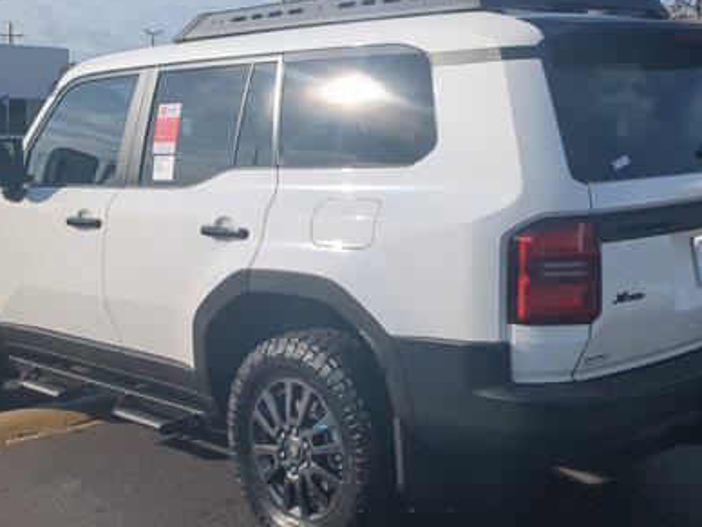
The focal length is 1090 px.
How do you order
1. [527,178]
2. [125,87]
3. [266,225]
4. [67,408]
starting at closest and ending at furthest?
[527,178] → [266,225] → [125,87] → [67,408]

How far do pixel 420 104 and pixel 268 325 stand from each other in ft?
3.65

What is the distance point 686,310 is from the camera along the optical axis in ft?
12.1

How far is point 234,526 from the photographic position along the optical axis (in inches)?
169

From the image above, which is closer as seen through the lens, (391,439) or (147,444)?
(391,439)

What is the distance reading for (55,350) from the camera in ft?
16.8

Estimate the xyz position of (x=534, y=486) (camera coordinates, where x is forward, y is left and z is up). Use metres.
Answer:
(4.69, -0.79, -0.96)

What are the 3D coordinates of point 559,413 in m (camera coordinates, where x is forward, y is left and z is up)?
(3.31, -0.64, -0.46)

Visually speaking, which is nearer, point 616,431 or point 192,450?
point 616,431

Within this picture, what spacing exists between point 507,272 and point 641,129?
83 centimetres

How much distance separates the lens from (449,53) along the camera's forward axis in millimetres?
3602

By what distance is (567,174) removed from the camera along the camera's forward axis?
336 centimetres

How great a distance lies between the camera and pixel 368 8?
13.6ft

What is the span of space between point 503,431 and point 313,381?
0.74 metres

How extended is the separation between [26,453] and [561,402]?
2945mm

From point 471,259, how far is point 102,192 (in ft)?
6.80

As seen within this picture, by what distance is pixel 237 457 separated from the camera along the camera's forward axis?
4178mm

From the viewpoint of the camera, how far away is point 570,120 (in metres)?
3.46

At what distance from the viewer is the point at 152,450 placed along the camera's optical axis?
525 cm

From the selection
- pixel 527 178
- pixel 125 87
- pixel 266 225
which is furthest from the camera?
pixel 125 87

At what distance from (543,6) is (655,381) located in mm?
1449

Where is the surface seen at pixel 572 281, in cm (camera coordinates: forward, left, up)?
(331, -67, -5)
